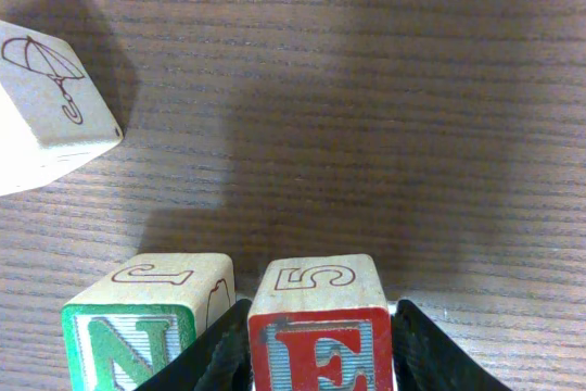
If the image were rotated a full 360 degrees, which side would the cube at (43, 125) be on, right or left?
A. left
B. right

A

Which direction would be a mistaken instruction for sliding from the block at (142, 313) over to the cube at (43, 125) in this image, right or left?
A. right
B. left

A

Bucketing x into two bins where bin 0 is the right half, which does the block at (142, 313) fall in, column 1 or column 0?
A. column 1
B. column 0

A

